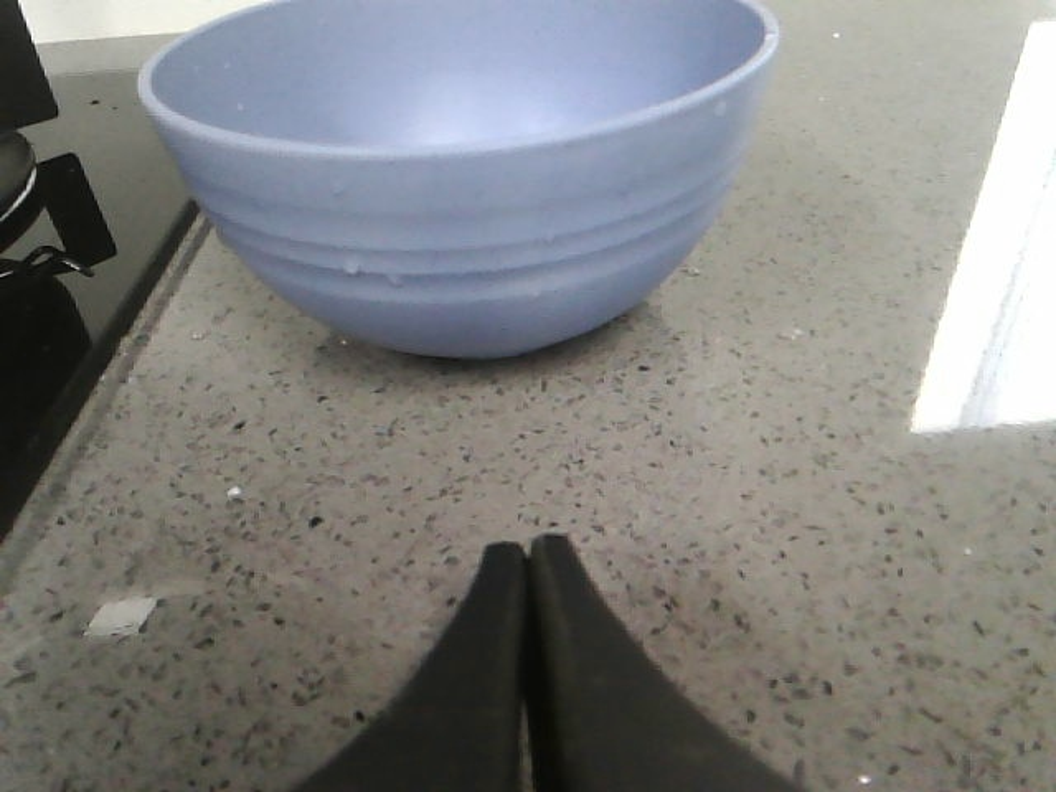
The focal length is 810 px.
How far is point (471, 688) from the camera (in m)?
0.076
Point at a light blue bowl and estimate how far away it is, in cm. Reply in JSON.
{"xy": [464, 165], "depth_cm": 14.3}
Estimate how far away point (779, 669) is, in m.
0.142
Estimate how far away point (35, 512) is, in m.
0.181
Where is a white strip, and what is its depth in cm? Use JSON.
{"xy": [999, 266], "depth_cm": 24.7}
